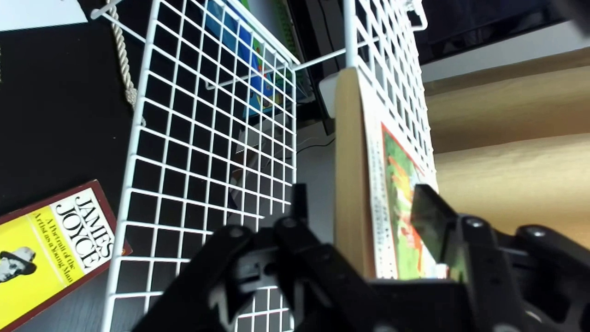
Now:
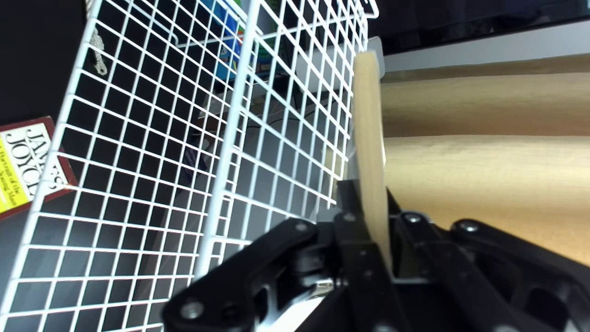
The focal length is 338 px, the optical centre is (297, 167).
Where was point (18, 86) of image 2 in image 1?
[63, 153]
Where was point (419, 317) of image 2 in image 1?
on the gripper
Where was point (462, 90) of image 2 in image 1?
[516, 91]
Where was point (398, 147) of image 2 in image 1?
[464, 162]
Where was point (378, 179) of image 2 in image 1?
moved
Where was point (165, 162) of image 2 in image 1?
[210, 210]
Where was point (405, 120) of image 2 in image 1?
[457, 132]
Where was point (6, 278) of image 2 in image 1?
out of view
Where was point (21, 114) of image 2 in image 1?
[68, 181]
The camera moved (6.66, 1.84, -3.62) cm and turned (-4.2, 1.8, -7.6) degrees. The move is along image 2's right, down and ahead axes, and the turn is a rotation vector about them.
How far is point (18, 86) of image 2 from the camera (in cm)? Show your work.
In image 1: (63, 153)
Lens distortion: small
Corrected for the turn = (63, 153) rotated by (4.2, -1.8, 7.6) degrees = (50, 95)
Disparity in x = 50 - 18 = 32 px
Pixels from centre = 50 - 297 = -247 px
Depth = (focal length * move right - pixels from centre * move ahead) / disparity = (338 * 6.66 - (-247) * (-3.62)) / 32 = (2251.08 - 894.14) / 32 = 1356.94 / 32 = 42.4 cm
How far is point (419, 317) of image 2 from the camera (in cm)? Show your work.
In image 1: it moves with the camera, so can't triangulate
Estimated depth ~ 8.3 cm
